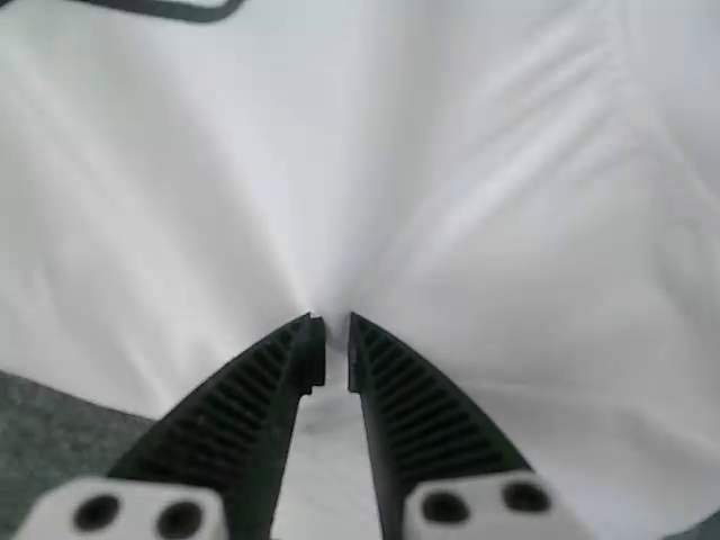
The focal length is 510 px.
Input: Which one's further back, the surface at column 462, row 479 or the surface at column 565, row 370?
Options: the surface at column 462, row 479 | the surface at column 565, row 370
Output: the surface at column 565, row 370
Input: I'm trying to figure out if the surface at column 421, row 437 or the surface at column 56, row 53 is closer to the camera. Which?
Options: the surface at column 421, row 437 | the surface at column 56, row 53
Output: the surface at column 421, row 437
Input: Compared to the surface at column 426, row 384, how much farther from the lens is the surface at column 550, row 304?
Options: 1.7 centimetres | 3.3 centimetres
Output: 3.3 centimetres
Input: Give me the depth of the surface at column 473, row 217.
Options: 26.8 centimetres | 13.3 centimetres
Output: 13.3 centimetres
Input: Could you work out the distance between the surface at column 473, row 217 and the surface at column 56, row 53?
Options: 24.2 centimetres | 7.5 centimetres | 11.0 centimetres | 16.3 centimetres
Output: 11.0 centimetres
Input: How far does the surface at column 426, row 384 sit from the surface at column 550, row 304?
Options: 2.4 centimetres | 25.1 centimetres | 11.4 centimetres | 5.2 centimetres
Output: 5.2 centimetres
